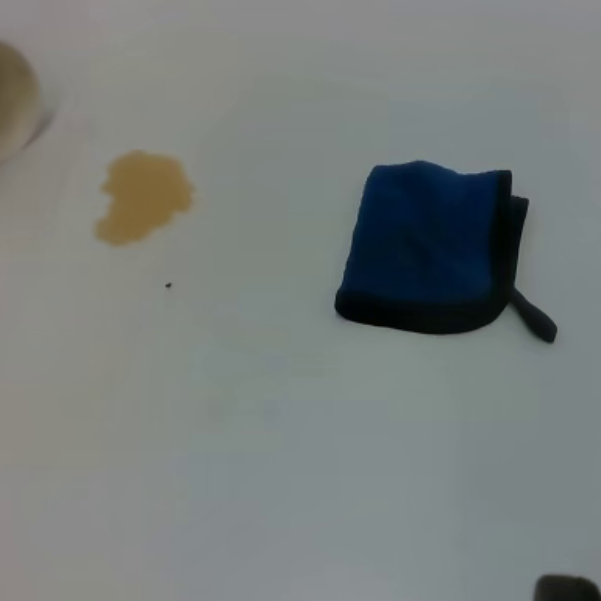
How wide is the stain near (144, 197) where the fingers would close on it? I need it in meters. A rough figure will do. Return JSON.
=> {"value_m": 0.06}
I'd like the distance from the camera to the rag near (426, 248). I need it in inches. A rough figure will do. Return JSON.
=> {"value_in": 23}
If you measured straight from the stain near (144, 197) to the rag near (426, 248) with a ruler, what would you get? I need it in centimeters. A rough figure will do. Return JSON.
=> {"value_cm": 20}
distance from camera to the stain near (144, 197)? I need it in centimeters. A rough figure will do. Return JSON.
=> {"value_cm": 64}
